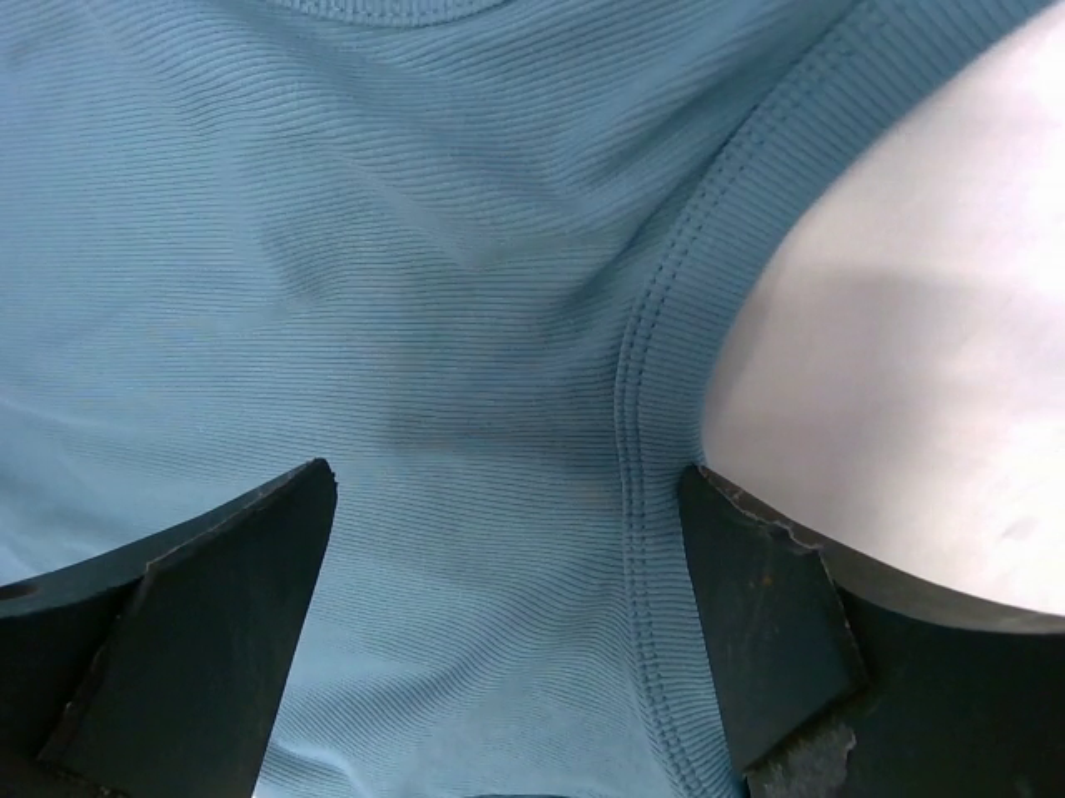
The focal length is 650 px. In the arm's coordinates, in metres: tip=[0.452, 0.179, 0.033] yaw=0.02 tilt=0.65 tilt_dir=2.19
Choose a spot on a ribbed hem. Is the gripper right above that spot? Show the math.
Ribbed hem: pixel (889, 54)
Where the gripper would land: (534, 453)
Gap right in the image: about 0.065 m
Gap up in the image: about 0.086 m
Image right, in the arm's axes = (cos(yaw), sin(yaw)) = (cos(0.02), sin(0.02)) = (1.000, 0.020)
Image up, in the arm's axes = (-sin(yaw), cos(yaw)) = (-0.020, 1.000)
Move = gap right * image right + gap up * image up = 0.065 * (1.000, 0.020) + 0.086 * (-0.020, 1.000) = (0.063, 0.087) m
New position = tip + move = (0.452, 0.179) + (0.063, 0.087) = (0.515, 0.266) m
Distance to move = sqrt(0.063^2 + 0.087^2) = 0.107 m
Lined up (within 0.02 m)? 0.107 >= 0.02, so no
